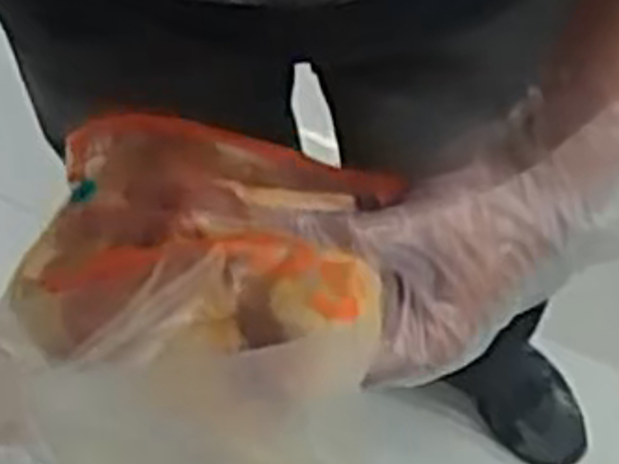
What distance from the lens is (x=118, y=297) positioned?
484 mm

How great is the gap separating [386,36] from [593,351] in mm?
1234

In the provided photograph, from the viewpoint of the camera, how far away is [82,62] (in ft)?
2.493

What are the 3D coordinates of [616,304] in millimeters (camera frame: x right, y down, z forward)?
(458, 111, 1902)

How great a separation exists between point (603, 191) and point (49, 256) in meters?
0.239

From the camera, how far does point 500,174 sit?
0.537 m

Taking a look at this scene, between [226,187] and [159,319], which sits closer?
[159,319]

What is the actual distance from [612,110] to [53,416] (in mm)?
269

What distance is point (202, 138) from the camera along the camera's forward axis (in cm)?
55.9

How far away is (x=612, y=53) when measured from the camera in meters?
0.539

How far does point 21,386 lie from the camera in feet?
1.392

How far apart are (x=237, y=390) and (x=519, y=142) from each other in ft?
0.578

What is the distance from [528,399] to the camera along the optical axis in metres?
1.477

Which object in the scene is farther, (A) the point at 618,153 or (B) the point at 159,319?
(A) the point at 618,153

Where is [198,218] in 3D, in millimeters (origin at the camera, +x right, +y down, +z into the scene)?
(-47, -5, 521)

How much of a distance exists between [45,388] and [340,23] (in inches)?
14.55

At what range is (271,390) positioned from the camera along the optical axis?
46.8 cm

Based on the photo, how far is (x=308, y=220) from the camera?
0.522 metres

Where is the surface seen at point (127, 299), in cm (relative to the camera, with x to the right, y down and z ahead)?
(-7.1, 2.6, 48.1)

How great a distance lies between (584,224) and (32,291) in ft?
0.780
